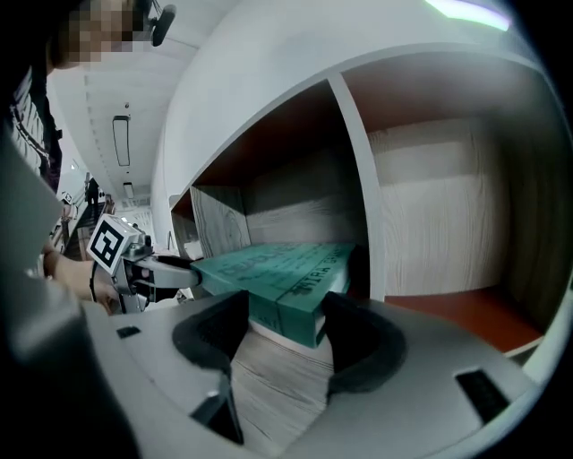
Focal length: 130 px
How much more remote from the camera is the surface at 354,203 than the book at 278,270?

76 mm

Which is at a greater distance from the camera, the surface at 173,217 or the surface at 209,234?

the surface at 173,217

Camera distance of the surface at 392,294?

179 mm

The surface at 273,106 vs the surface at 288,245, which is nearer the lens?

the surface at 273,106

Please tell me the depth of the surface at 282,229 as seen from the camera.

292 mm

